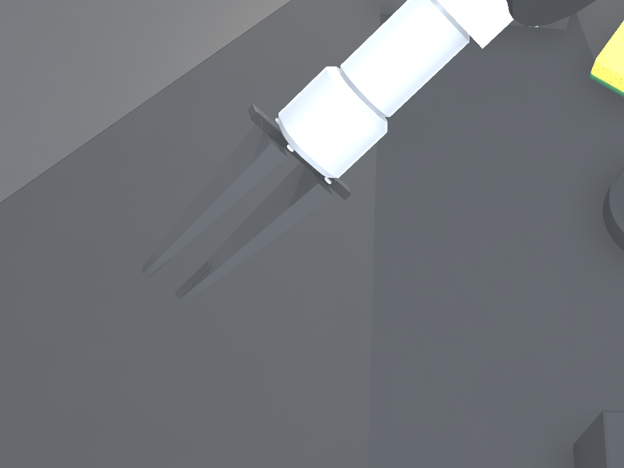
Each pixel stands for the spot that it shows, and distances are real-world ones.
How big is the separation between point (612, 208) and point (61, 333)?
20.52 inches

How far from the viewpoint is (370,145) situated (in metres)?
0.667

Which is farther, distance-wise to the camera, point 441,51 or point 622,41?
point 622,41

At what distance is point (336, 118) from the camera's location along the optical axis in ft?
2.127

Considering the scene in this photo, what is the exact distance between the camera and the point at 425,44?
639 millimetres

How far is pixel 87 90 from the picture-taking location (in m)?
1.823

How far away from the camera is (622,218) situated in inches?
39.83

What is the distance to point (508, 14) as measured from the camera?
63.5 cm

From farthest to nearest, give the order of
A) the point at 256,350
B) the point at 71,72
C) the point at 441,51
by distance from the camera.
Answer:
the point at 71,72 → the point at 256,350 → the point at 441,51

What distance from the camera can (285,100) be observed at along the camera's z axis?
43.67 inches

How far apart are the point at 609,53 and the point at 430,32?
19.99 inches

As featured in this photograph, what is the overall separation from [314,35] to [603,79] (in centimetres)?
29.5

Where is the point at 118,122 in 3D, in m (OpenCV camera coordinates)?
(-0.194, -0.111, 1.102)

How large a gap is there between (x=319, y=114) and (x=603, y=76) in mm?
538

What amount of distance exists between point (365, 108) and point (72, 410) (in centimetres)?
47.3

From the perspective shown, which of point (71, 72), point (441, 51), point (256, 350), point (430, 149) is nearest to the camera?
point (441, 51)

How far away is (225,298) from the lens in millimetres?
1024

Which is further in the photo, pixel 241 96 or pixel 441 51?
pixel 241 96

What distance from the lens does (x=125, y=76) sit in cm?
183.3

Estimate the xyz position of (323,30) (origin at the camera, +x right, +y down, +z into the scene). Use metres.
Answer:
(0.012, -0.211, 1.142)

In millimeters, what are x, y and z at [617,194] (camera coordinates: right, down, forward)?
(283, -37, 1022)

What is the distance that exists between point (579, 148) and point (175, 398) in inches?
18.08
